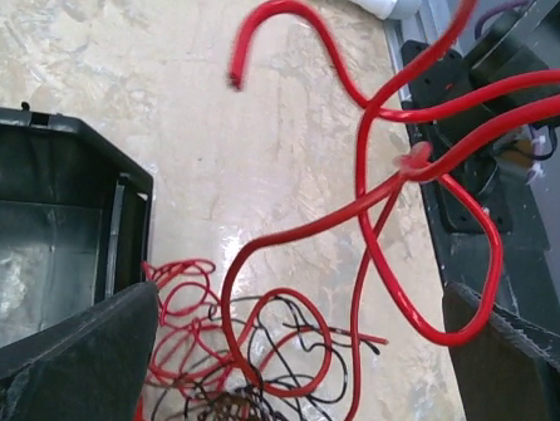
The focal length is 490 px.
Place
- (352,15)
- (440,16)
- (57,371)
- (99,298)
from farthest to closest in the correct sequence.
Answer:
1. (440,16)
2. (352,15)
3. (99,298)
4. (57,371)

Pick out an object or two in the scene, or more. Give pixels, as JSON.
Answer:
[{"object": "red cable", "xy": [368, 224]}]

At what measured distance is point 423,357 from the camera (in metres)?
0.337

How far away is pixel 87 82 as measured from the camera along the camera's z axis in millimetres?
344

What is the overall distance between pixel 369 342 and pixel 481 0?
1.457ft

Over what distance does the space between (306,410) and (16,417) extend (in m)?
0.237

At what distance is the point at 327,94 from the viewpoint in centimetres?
41.4

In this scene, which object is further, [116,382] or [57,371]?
[116,382]

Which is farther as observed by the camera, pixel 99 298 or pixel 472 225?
pixel 472 225

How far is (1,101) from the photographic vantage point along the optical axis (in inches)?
12.52

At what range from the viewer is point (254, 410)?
0.937 feet

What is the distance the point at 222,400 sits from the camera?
11.14 inches

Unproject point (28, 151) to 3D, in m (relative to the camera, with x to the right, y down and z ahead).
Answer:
(-0.122, -0.029, 0.249)

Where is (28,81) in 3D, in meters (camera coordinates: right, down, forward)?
(-0.161, -0.083, 0.330)

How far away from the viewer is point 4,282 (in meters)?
0.273

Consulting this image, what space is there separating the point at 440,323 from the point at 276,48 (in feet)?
0.853

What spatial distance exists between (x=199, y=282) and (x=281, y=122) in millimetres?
146

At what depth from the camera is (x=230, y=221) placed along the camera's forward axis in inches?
13.14
